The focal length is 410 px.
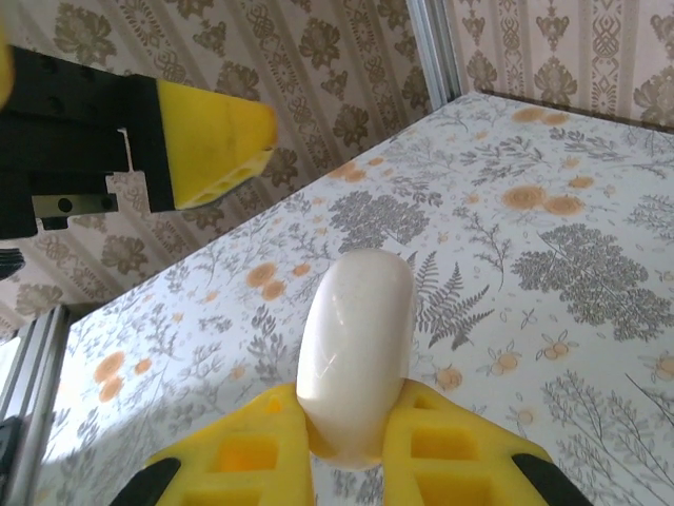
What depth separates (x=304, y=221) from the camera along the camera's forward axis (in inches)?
21.66

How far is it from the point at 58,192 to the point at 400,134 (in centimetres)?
54.5

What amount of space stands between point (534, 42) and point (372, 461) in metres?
0.609

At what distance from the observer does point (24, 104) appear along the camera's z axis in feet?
0.479

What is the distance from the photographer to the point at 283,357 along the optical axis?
15.08 inches

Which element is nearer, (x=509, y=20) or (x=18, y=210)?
(x=18, y=210)

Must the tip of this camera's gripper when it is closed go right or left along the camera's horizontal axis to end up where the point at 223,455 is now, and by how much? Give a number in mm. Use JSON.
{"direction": "left", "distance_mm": 20}

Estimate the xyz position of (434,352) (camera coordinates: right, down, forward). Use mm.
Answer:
(75, 80, 328)

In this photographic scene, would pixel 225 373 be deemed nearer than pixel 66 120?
No

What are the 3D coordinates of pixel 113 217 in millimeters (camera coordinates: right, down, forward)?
(-341, -53, 614)

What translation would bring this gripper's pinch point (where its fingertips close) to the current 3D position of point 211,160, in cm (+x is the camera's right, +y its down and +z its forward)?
(-5.6, -7.5, 8.2)

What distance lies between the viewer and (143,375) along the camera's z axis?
0.439 metres

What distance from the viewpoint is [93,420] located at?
41.6 cm

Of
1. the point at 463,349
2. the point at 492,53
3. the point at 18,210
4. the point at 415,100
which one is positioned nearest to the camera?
the point at 18,210

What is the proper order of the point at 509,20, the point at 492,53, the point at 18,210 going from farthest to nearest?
1. the point at 492,53
2. the point at 509,20
3. the point at 18,210

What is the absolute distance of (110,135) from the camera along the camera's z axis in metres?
0.178

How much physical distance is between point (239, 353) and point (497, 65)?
1.784ft

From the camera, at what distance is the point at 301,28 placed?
1.977ft

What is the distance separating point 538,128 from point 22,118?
0.529 metres

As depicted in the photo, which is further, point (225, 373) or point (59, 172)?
point (225, 373)

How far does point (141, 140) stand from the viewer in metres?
0.181

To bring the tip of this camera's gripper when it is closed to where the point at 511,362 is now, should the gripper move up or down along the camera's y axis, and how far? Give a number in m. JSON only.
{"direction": "down", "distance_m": 0.044}

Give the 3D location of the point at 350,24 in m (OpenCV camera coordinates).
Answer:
(0.015, -0.350, 0.628)

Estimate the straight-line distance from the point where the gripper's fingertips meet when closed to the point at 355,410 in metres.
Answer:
0.023

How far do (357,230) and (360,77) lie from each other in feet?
1.036

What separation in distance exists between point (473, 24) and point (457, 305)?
0.472 m

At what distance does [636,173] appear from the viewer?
392 mm
